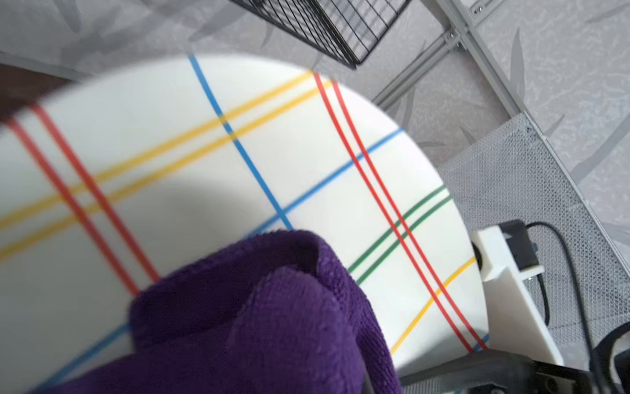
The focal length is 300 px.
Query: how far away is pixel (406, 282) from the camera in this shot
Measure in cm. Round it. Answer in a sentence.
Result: The range from the camera to pixel (406, 282) is 16 cm.
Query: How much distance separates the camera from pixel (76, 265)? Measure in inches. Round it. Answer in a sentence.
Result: From the lens, pixel (76, 265) is about 4 in away.
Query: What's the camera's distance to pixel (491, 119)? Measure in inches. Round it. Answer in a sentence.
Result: In this image, the depth of pixel (491, 119) is roughly 24 in.
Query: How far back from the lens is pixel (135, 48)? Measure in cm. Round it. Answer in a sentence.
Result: Pixel (135, 48) is at a depth of 44 cm.
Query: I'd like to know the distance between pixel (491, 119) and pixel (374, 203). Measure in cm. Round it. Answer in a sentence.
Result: As the crow flies, pixel (491, 119) to pixel (374, 203) is 59 cm.
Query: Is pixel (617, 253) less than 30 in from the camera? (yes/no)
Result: Yes
